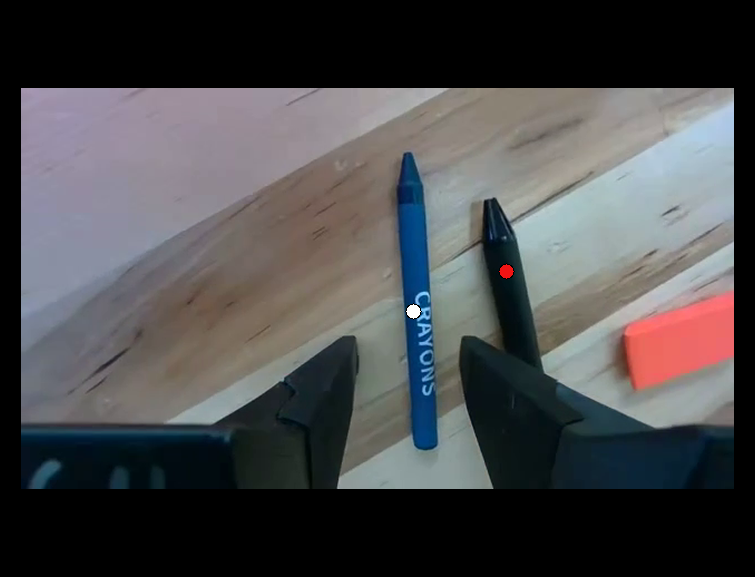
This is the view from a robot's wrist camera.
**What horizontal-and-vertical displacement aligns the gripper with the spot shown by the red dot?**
right: 2.8 centimetres, then up: 2.4 centimetres

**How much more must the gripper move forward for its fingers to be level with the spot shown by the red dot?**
approx. 0.8 centimetres

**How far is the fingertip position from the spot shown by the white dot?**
approx. 1.3 centimetres

